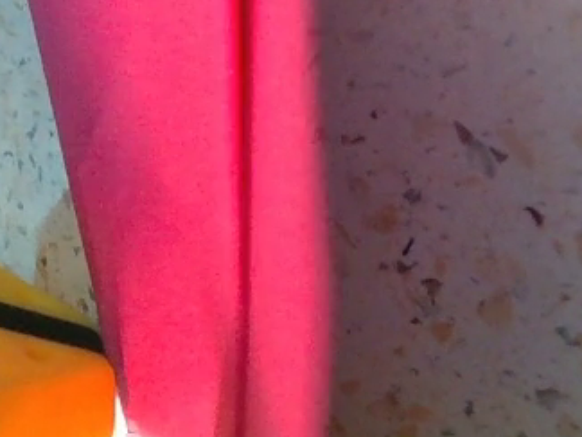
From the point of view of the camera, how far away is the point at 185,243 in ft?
0.328

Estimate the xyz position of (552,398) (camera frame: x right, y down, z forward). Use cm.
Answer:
(2.7, 1.9, 7.6)

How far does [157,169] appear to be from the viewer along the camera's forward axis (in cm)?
10.2

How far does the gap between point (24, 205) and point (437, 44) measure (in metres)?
0.083

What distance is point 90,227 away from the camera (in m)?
0.114

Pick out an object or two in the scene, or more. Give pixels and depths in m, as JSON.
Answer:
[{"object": "upright folded layers", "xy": [180, 58], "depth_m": 0.098}]

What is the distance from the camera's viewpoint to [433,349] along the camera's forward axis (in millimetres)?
83

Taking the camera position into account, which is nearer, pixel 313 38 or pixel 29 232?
pixel 313 38

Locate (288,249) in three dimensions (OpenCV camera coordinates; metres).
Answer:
(-0.001, 0.004, 0.090)

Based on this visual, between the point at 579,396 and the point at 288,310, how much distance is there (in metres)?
0.034

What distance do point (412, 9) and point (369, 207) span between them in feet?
0.076

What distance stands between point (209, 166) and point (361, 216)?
0.023m

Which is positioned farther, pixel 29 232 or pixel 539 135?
pixel 29 232

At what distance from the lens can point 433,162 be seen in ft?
0.265

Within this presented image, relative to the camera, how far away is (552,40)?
0.238ft

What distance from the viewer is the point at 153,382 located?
10.7 centimetres

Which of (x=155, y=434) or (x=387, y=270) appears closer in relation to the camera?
(x=387, y=270)

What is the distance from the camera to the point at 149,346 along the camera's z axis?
0.106m
